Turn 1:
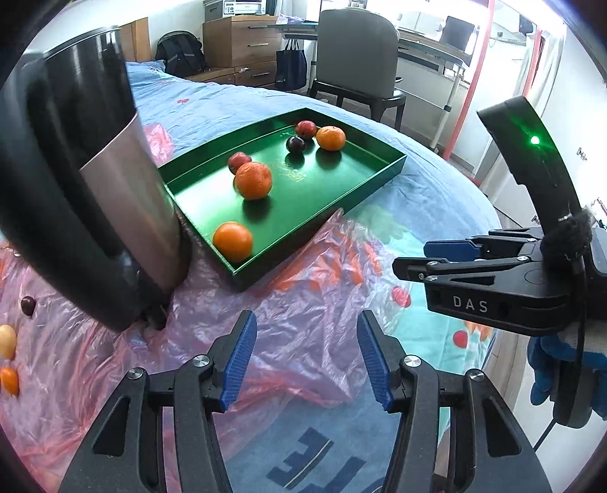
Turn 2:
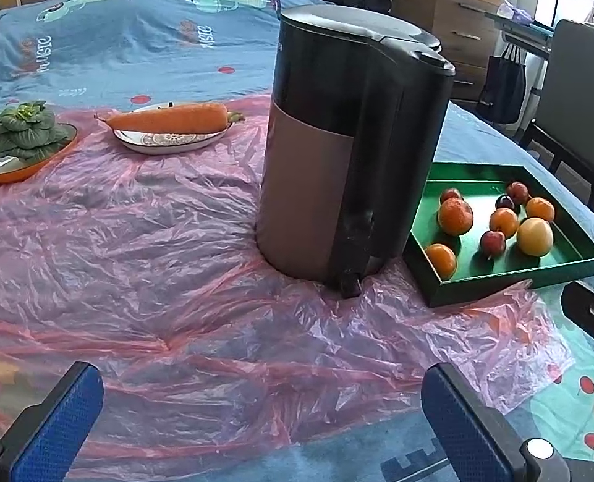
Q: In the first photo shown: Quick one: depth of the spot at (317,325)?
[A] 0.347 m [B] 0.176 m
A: B
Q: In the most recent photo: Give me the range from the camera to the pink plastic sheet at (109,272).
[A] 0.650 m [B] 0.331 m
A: B
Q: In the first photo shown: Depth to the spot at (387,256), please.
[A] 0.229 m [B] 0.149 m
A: A
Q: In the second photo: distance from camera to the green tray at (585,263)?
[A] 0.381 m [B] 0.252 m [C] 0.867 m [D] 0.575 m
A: A
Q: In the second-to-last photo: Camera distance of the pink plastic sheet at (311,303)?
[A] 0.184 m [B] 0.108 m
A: A
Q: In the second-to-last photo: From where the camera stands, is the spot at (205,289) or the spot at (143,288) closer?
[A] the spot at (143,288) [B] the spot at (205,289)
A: A
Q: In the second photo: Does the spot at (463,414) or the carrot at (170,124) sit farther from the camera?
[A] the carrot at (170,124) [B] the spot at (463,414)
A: A
